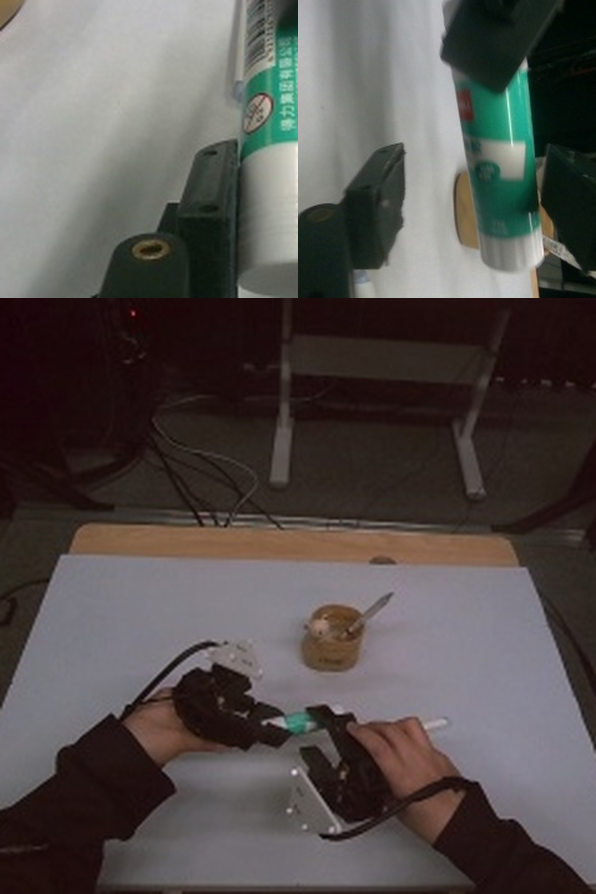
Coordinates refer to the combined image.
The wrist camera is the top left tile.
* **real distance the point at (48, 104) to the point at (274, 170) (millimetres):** 164
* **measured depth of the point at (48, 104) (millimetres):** 225
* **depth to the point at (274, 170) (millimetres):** 77
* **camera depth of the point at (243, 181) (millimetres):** 82
